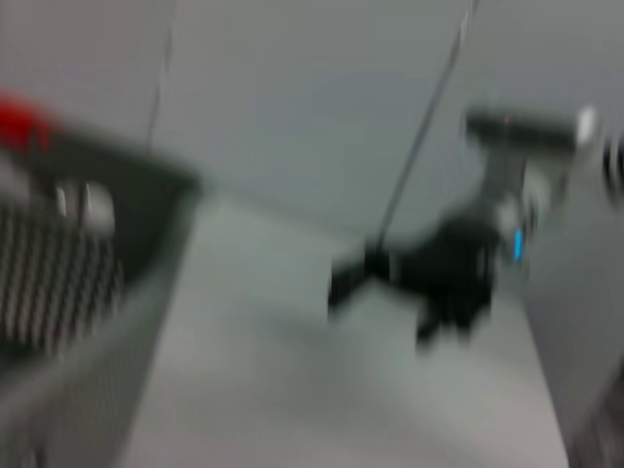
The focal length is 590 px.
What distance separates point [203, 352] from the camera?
About 521 millimeters.
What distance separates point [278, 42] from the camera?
About 848 millimeters.
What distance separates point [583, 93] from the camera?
About 775 millimeters.
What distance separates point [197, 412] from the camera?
About 446 millimeters.
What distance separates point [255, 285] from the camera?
About 677 millimeters.
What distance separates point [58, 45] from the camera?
About 889 millimeters.
